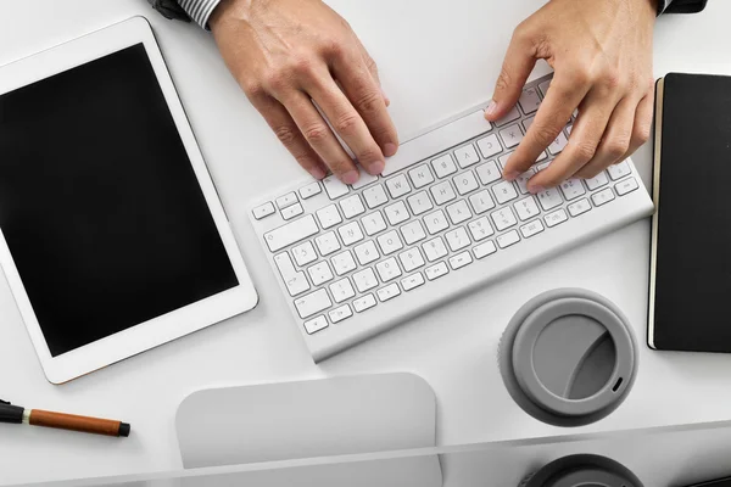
> How far is the keyboard key at 290,233 from me, looking through this camera (cm)? Round it. Spell it out.
eighty-eight centimetres
> How far is the white keyboard from me, looking through this camera (cm)? Round it. Spell it out.
eighty-eight centimetres
> How far is the spacebar from me, looking through this camera (cm)? Round it. Spell it out.
eighty-nine centimetres
> How far is the gray object at 568,357 from me, looking through this camera (cm)? Round it. Spell it out.
eighty centimetres
> How far is the spot at pixel 63,15 from me, looking through this camera (cm)? Round it. Spell it out.
ninety-one centimetres
